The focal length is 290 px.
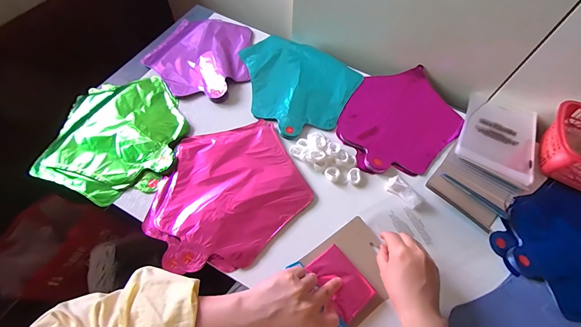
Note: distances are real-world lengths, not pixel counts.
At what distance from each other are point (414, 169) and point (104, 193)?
533mm

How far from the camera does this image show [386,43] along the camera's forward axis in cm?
63.8

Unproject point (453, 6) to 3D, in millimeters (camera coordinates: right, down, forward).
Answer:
(326, -313, 576)

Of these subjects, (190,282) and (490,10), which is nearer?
(190,282)

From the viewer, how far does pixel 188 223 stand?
1.473ft

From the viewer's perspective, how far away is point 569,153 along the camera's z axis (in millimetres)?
464

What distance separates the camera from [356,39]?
641mm

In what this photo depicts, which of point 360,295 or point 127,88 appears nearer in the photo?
point 360,295

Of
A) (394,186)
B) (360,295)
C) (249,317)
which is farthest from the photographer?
(394,186)

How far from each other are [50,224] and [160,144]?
71.3 cm

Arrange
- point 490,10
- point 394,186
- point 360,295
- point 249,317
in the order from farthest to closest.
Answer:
1. point 490,10
2. point 394,186
3. point 360,295
4. point 249,317

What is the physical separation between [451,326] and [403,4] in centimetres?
58.1

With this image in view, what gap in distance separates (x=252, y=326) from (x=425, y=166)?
0.39 m

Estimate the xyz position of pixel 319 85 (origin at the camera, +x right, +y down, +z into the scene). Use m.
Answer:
(0.061, -0.163, 0.600)

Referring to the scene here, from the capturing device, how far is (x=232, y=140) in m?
0.53

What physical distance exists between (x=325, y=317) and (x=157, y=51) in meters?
0.65

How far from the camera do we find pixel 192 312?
327 millimetres

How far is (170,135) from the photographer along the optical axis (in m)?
0.53

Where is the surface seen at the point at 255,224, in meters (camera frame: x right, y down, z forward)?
(-0.055, 0.095, 0.453)

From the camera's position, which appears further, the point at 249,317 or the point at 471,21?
the point at 471,21

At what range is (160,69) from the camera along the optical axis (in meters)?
0.63

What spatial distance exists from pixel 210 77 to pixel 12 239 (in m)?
0.83

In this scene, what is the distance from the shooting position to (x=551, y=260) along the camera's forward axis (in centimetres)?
44.5
